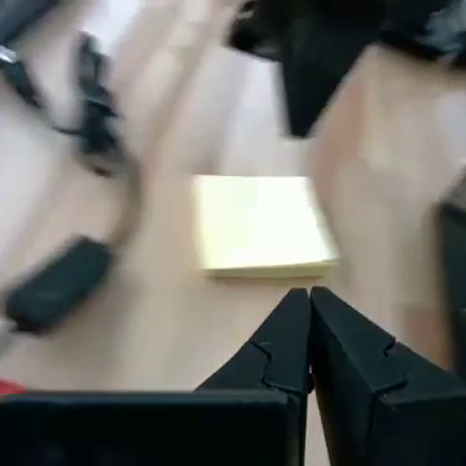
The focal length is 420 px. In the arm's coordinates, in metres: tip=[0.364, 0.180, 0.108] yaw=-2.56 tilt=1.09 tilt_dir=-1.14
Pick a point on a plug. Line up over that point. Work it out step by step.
Plug: at (61, 277)
Spot straight below the gripper: (232, 437)
Error right in the image: about -0.091 m
Error up in the image: about 0.060 m
Image right, in the arm's axes = (cos(yaw), sin(yaw)) = (cos(-2.56), sin(-2.56)) = (-0.836, -0.549)
Image up, in the arm's axes = (-sin(yaw), cos(yaw)) = (0.549, -0.836)
Move = error right * image right + error up * image up = -0.091 * (-0.836, -0.549) + 0.060 * (0.549, -0.836) = (0.109, 0.000) m
New position = tip + move = (0.364, 0.180) + (0.109, 0.000) = (0.473, 0.180) m
Distance to move = sqrt(0.109^2 + 0.000^2) = 0.109 m
Lined up already (within 0.02 m)? 0.109 >= 0.02, so no
